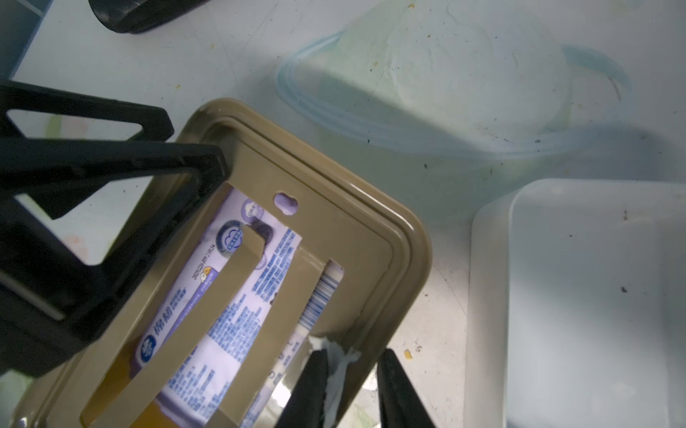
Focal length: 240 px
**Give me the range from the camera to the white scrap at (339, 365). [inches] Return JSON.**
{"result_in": 4}

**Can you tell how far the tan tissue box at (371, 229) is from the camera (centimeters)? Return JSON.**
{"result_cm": 10}

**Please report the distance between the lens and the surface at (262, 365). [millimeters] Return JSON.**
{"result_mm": 114}

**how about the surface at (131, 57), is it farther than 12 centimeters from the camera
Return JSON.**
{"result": true}

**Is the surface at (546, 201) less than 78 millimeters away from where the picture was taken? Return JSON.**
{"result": false}

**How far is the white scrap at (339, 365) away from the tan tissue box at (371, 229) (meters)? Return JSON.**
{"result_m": 0.05}

